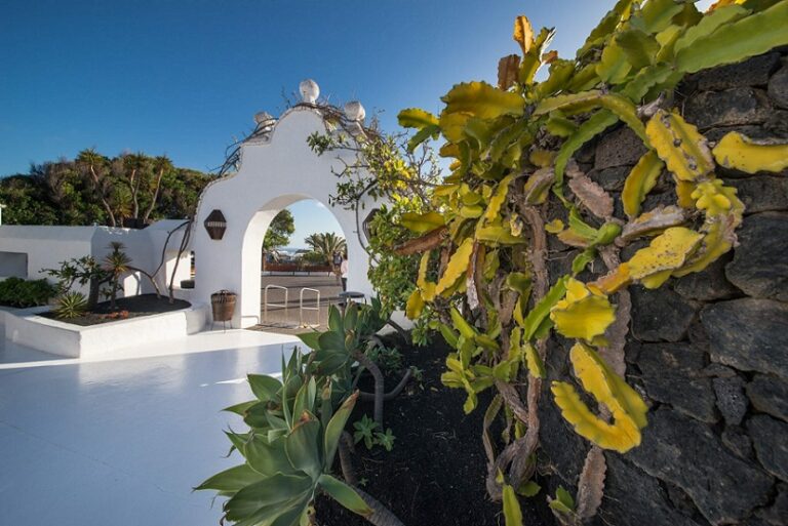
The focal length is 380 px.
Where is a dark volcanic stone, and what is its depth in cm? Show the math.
Pixel: (700, 467)
Opposite edges: (644, 430), (757, 506)
Apparent span = sqrt((757 - 644)^2 + (506 - 430)^2) = 136 px
Physical span: about 42.4 cm
Distance from the camera = focal length * physical span / apparent span = 380 * 42.4 / 136 = 118.5 cm
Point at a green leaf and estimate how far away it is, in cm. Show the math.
Pixel: (267, 495)
Opposite edges: (226, 510), (311, 480)
Apparent span = sqrt((311 - 226)^2 + (510 - 480)^2) = 90 px
Physical span: about 34.5 cm
Distance from the camera = focal length * physical span / apparent span = 380 * 34.5 / 90 = 145.7 cm
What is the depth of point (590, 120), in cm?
134.1
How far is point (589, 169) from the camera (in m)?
1.470
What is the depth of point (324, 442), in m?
1.649
